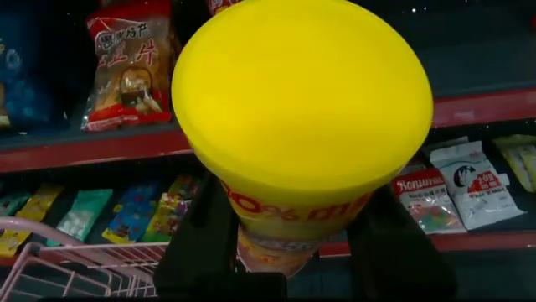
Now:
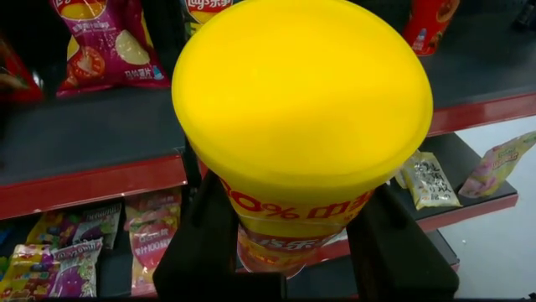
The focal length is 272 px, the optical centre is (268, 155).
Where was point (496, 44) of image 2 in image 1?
out of view
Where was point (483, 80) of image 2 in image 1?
out of view
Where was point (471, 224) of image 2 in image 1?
out of view
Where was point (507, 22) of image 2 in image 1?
out of view
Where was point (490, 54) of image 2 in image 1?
out of view
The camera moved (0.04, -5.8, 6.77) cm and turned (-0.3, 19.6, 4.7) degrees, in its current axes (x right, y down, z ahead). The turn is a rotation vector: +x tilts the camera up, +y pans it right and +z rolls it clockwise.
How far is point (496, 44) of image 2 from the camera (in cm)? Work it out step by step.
Match in image 1: out of view, so can't triangulate
Depth ≈ 53.9 cm
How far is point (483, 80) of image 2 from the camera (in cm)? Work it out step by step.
Match in image 1: out of view, so can't triangulate
Depth ≈ 43.7 cm
